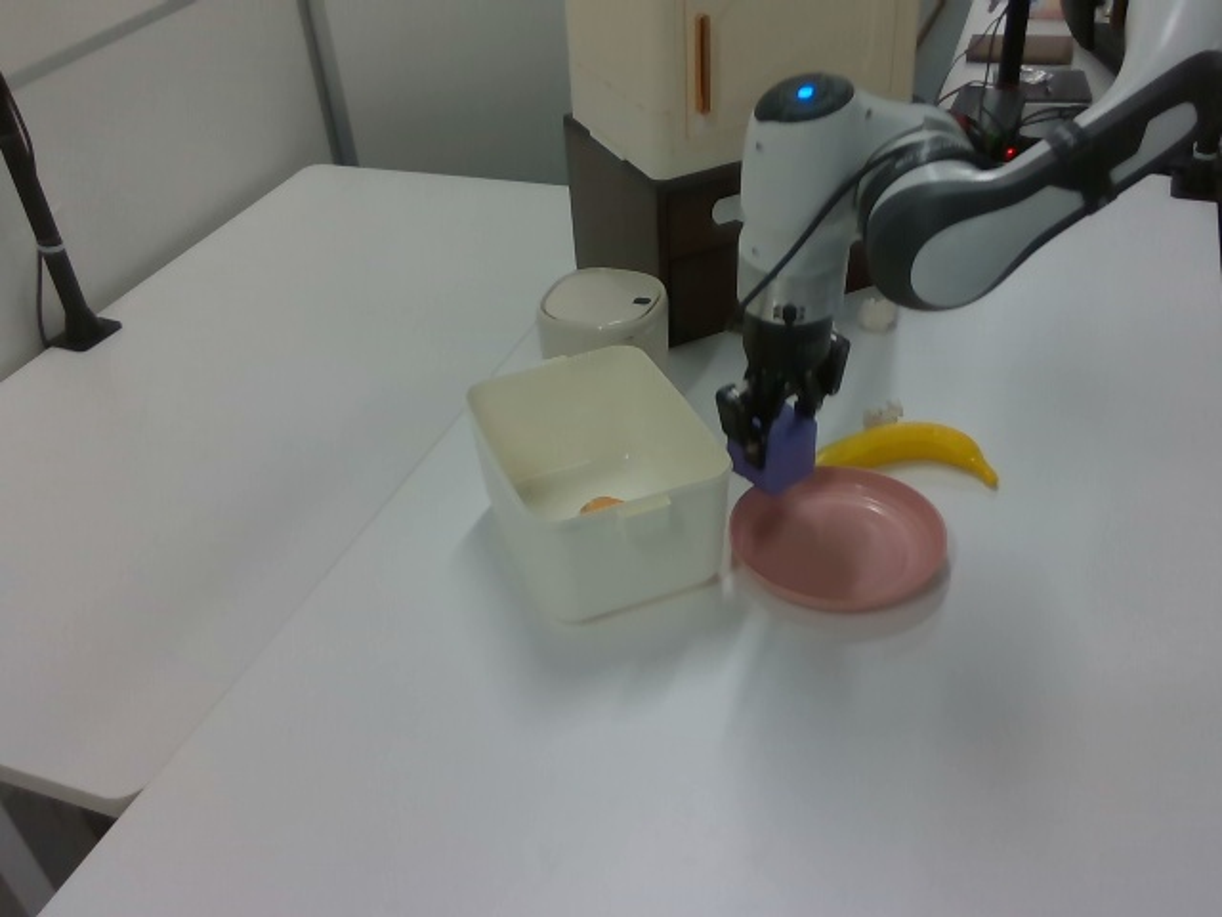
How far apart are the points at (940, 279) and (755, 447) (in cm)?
28.8
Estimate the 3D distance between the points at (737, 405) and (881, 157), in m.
0.237
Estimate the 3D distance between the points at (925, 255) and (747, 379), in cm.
24.0
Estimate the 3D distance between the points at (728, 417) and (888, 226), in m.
0.255
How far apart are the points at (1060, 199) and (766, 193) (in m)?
0.202
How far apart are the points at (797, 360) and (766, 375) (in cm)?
3.5
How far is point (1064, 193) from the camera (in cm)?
77.8
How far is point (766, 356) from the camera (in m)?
0.964
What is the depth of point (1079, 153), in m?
0.764
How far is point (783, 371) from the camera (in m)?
0.969
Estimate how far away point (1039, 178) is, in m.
0.770
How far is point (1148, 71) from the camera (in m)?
0.757
